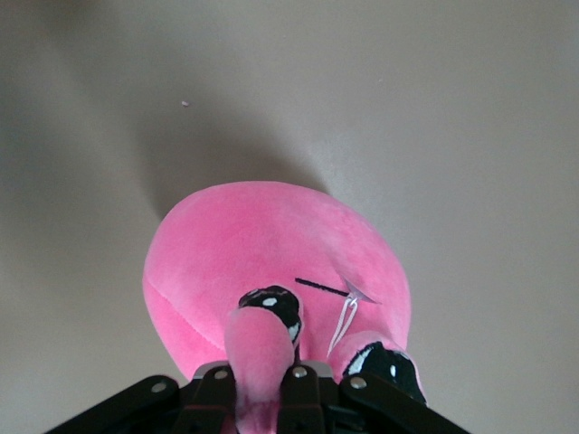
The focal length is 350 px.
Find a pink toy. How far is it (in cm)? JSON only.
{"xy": [332, 297], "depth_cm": 22.0}
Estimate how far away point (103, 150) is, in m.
0.369
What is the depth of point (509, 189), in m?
0.394
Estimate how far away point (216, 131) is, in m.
0.370
